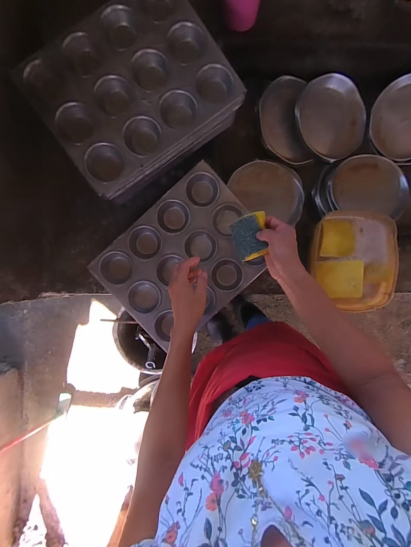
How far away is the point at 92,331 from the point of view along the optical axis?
141.7cm

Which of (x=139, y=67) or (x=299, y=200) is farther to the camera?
(x=299, y=200)

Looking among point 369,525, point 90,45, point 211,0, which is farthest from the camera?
point 211,0

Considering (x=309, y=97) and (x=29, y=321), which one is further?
(x=29, y=321)

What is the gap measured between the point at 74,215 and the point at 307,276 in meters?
0.504

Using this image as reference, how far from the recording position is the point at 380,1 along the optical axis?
526 millimetres

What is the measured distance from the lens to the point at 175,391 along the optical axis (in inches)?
14.75

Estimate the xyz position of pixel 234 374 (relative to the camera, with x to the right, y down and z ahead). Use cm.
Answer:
(5.5, 17.8, 40.9)

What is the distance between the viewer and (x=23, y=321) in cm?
143.2

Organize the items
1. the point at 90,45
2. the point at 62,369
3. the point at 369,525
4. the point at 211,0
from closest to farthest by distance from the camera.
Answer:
the point at 369,525
the point at 90,45
the point at 211,0
the point at 62,369

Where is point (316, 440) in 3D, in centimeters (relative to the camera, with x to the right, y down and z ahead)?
(9.7, 14.6, 19.4)

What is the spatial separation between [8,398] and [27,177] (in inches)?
52.67

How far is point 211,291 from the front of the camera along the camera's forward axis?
1.727 feet

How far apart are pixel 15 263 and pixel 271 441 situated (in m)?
0.533

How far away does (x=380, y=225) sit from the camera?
0.488 metres

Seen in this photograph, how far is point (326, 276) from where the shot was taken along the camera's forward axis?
48.9 centimetres

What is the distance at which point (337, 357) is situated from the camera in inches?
13.36

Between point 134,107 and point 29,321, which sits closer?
point 134,107

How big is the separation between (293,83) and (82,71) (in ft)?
1.547

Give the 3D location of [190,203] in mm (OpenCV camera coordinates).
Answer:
(-26, -146, 530)

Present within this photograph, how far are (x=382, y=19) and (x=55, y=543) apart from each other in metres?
2.612

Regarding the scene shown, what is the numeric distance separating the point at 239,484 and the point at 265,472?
0.087 ft

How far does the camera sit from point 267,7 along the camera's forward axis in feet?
1.797
